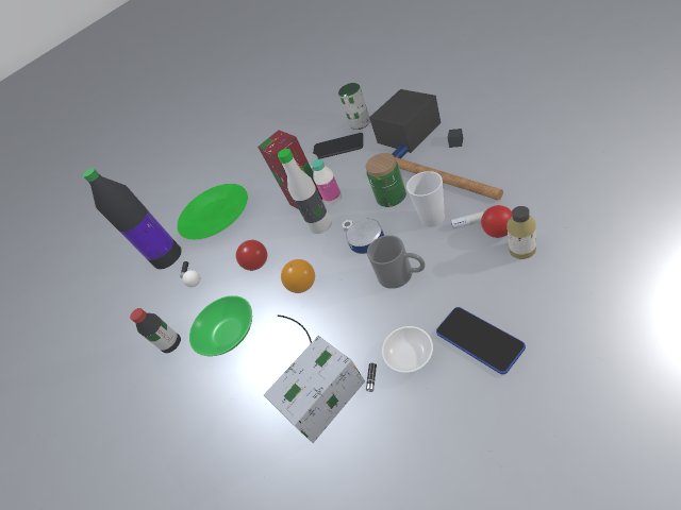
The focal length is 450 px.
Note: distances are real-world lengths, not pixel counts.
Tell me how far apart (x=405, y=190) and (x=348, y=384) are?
1.748ft

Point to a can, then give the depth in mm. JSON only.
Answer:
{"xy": [363, 235], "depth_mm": 1018}

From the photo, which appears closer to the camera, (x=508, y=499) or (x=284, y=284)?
(x=508, y=499)

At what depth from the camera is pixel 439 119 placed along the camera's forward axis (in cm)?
124.3

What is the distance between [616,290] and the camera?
781mm

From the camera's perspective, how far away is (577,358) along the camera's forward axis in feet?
2.393

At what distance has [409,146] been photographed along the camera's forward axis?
1.194 m

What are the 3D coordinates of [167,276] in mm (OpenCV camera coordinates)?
(-463, 58, 1205)

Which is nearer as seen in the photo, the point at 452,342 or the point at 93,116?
the point at 452,342

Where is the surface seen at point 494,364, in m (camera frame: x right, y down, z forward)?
(0.259, 0.185, 0.758)

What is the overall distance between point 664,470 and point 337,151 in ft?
3.359

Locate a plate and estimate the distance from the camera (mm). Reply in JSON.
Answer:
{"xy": [212, 211], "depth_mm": 1327}

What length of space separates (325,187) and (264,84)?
34.47 inches

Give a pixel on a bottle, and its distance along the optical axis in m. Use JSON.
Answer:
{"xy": [133, 220], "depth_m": 1.111}

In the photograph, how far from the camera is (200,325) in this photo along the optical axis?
101.4cm

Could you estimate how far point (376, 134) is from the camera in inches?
49.65

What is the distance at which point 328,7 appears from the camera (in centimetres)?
211.3

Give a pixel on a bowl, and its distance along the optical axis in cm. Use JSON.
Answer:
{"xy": [407, 349], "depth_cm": 83.4}

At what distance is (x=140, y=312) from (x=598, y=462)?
0.862 meters

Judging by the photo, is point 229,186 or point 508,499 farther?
point 229,186

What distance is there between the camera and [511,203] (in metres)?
0.985
